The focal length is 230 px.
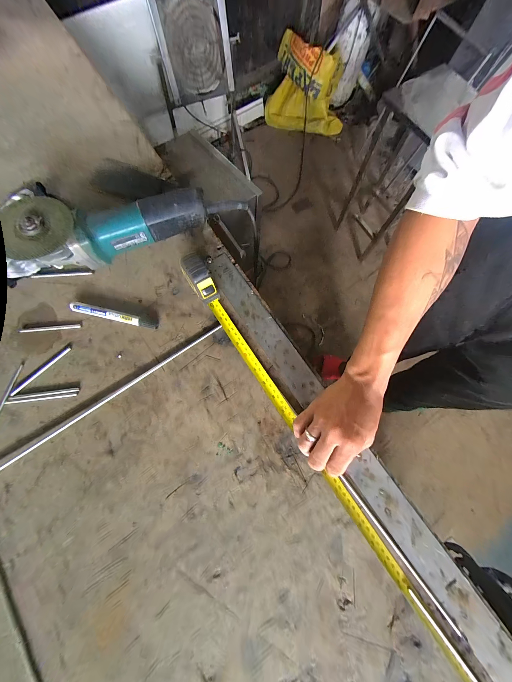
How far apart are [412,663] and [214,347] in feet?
1.50

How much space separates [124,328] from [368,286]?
1.21 m

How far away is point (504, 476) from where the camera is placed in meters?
1.04

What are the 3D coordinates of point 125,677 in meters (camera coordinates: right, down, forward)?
(-0.152, 0.392, 0.266)

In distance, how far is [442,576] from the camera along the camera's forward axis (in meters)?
0.29

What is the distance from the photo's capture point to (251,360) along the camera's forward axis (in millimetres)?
364

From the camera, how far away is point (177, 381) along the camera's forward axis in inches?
14.03

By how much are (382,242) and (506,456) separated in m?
1.21

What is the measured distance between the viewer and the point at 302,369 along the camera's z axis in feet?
1.20

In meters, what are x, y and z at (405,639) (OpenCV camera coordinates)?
(0.180, 0.359, 0.274)

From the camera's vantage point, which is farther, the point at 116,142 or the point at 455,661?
the point at 116,142

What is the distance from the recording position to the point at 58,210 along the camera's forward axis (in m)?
0.32

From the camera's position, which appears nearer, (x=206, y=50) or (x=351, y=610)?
(x=351, y=610)

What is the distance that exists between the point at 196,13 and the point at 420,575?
1694 millimetres

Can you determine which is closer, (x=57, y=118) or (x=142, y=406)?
(x=142, y=406)

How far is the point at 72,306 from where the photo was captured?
369mm

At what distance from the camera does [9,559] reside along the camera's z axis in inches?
11.47

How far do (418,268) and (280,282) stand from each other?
996mm

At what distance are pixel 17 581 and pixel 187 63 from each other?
5.304 ft

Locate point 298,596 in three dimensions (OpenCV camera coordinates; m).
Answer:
(0.054, 0.323, 0.289)

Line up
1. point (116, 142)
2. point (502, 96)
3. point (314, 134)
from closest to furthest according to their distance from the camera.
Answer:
point (502, 96) < point (116, 142) < point (314, 134)

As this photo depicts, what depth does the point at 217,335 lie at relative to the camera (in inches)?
14.93

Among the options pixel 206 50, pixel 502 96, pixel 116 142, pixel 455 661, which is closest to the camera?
pixel 502 96
